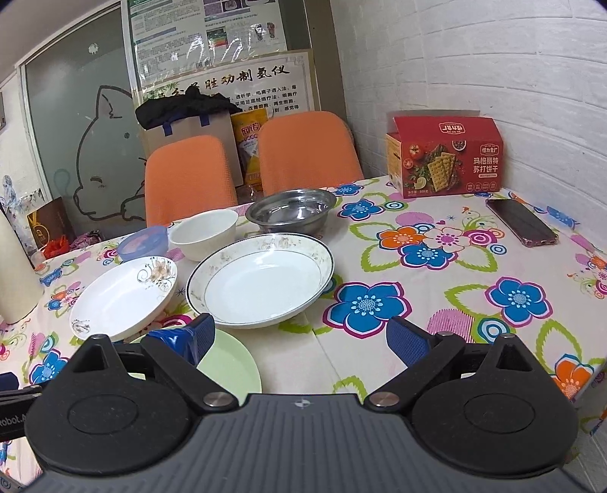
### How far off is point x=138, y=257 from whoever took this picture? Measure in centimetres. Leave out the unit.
40.2

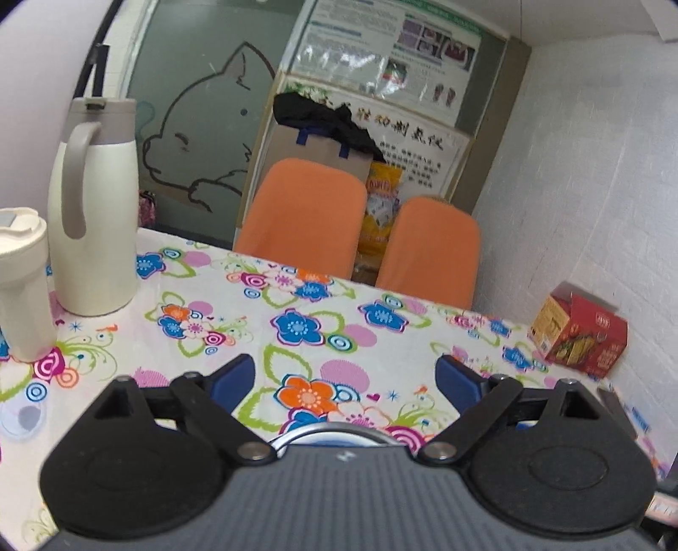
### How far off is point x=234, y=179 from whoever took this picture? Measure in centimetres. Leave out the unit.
144.1

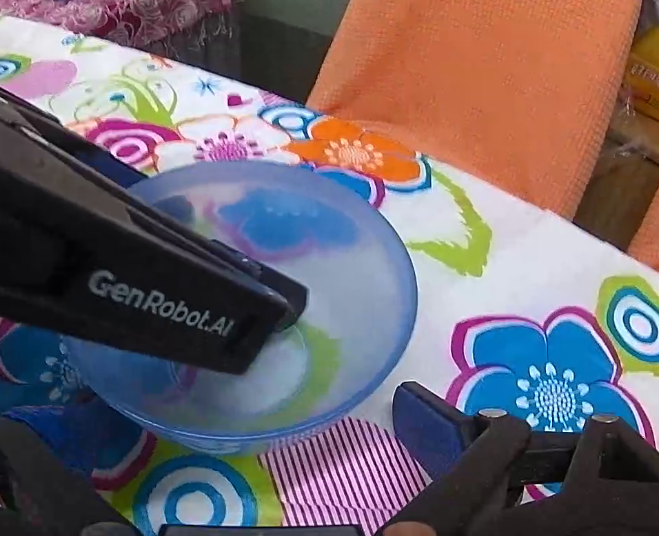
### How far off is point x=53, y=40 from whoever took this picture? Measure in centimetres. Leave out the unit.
34.0

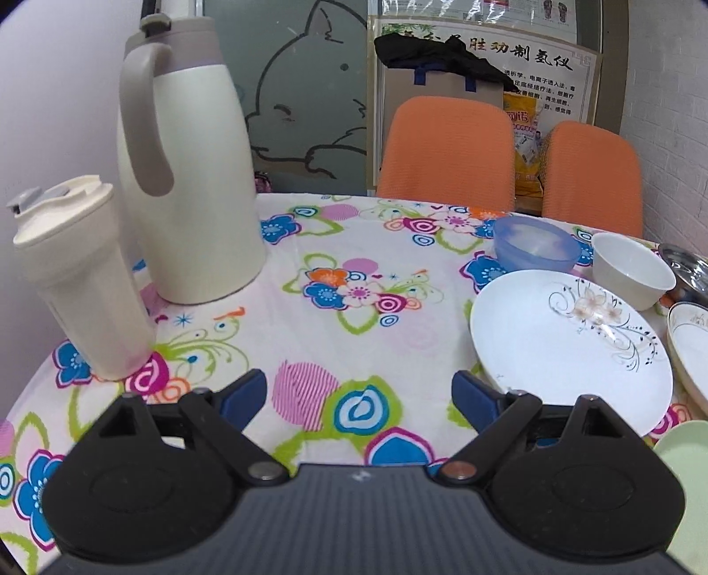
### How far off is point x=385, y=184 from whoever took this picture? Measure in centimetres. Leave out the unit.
88.2

